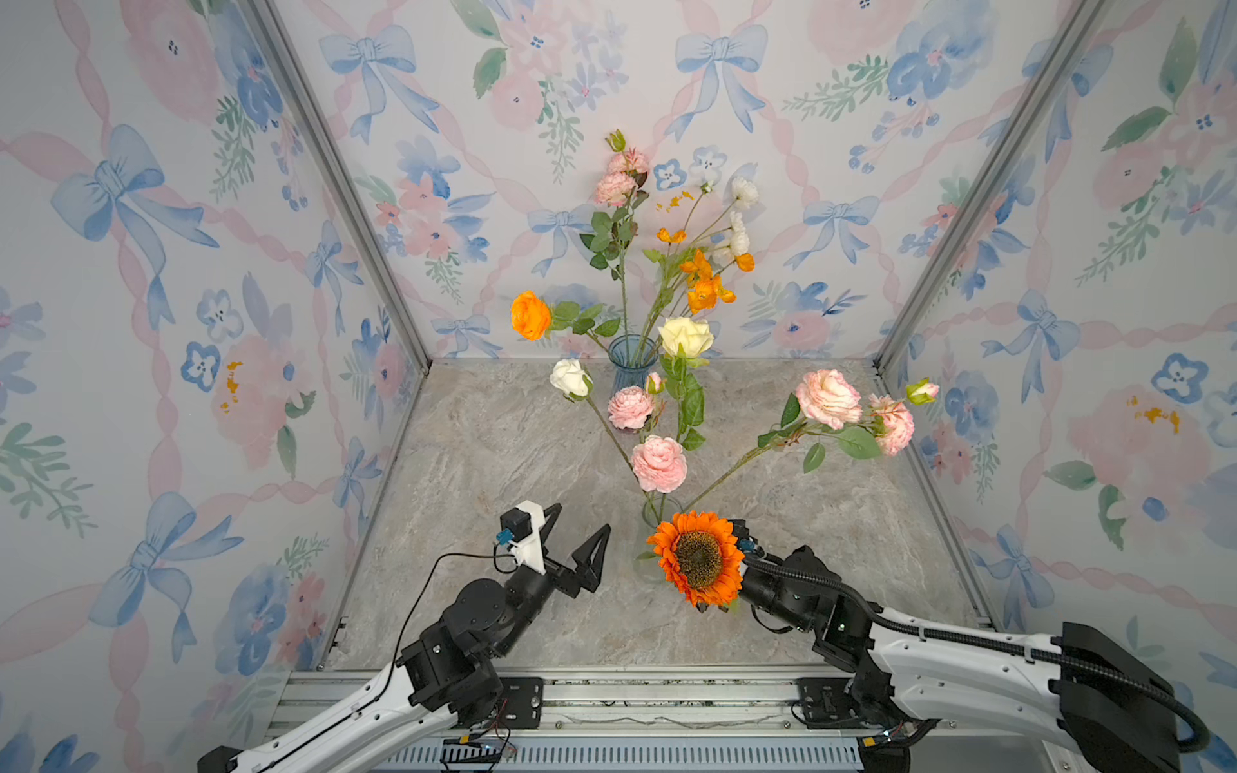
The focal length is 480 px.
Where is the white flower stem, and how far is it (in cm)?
(728, 230), 88.5 cm
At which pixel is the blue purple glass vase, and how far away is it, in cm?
(631, 355), 99.2 cm
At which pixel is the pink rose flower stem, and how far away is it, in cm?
(610, 229), 88.0 cm
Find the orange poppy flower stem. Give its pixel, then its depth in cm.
(705, 288), 83.4 cm
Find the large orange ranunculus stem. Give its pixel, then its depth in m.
(532, 316), 0.719 m
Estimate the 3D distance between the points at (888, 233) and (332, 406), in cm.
115.6
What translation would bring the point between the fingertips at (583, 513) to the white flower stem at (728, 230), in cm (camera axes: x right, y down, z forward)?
25.0, -48.1, 18.6
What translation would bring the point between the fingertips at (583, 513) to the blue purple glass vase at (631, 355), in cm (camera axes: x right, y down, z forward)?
7.4, -26.3, 29.3
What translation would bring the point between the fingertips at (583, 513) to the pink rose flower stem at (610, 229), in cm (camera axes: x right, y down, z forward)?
3.3, -48.1, 18.1
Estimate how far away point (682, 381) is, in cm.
69.2
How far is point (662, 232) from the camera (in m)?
0.84
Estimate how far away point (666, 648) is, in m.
0.81
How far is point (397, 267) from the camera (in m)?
1.05
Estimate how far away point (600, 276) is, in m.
0.89
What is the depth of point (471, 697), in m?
0.64
